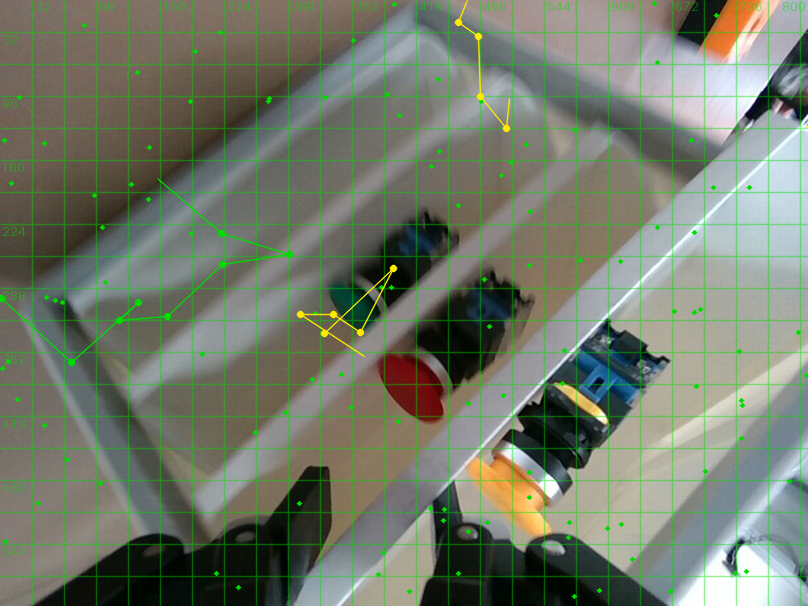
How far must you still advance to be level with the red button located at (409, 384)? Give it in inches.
2.3 in.
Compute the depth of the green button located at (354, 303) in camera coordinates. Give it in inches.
10.9 in.
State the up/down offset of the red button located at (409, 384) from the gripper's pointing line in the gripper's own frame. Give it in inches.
Up: 0.9 in.
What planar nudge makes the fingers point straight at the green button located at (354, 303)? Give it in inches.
Left: 0.8 in, then up: 2.2 in.
